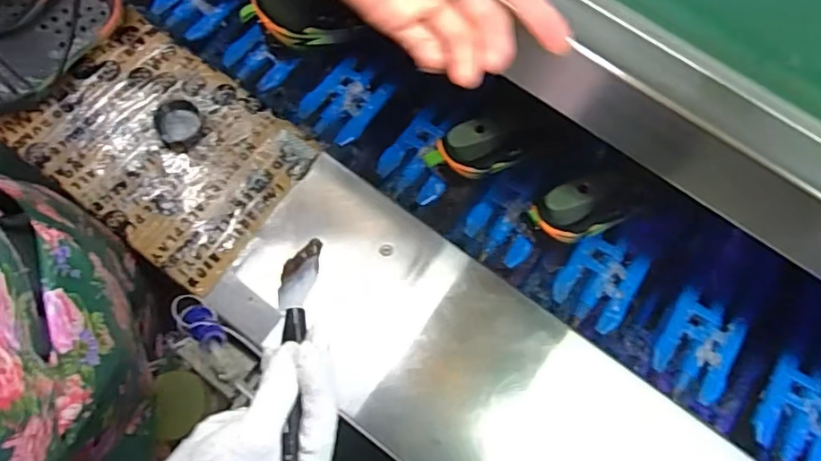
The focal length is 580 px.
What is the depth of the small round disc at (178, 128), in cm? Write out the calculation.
Endpoints: (178, 99), (178, 151)
Actual size ≈ 6.8 cm
Size in pixels = 151 − 99 = 52 px
Distance = focal length × actual size / size in pixels = 580 × 6.8 / 52 = 75.8 cm
